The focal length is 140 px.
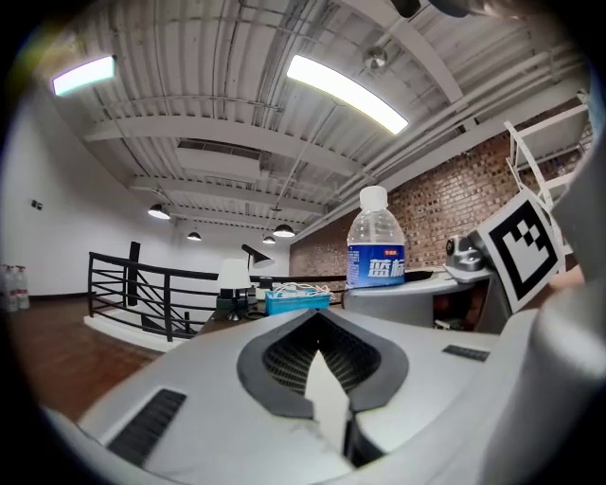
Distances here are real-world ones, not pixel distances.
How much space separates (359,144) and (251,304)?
245.3cm

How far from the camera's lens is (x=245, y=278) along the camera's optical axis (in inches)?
30.35

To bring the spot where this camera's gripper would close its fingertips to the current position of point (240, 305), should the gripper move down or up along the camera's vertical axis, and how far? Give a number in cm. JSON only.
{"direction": "down", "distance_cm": 42.2}

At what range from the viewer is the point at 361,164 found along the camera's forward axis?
7.457ft

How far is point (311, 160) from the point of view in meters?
1.96

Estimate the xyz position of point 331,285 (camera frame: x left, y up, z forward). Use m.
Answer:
(-0.489, -1.052, 3.182)

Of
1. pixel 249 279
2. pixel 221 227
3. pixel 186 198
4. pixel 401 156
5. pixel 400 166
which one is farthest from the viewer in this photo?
pixel 221 227

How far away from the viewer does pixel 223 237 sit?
4711 mm

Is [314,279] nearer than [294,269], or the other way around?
[314,279]

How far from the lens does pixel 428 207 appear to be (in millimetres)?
1550

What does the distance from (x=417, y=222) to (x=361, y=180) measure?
1.12m

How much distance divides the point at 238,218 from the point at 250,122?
134.86 inches

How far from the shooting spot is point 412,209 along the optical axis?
69.63 inches

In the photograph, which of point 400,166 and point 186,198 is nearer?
point 400,166

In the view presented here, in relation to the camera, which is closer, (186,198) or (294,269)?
(186,198)

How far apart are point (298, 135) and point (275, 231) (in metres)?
1.91

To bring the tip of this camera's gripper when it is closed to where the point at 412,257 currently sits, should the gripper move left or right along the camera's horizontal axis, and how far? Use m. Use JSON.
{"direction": "right", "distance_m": 1.385}

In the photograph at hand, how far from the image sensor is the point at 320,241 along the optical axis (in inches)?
157.83

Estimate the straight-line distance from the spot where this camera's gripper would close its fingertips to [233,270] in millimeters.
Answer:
790

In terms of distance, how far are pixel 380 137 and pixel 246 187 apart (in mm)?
2828

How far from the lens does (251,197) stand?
10.260 ft

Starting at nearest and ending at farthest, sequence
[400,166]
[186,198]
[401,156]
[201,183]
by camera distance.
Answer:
[401,156]
[400,166]
[201,183]
[186,198]

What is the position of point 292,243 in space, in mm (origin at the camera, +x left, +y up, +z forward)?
(740, -160, 5690)

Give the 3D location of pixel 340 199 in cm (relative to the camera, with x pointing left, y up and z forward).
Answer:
(-61.3, 83.7, 285.2)

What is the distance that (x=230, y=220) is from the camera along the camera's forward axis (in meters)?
4.30

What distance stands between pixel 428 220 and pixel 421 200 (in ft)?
0.99

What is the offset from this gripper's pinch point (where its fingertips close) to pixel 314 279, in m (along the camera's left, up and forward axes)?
(-0.047, -0.469, 1.712)
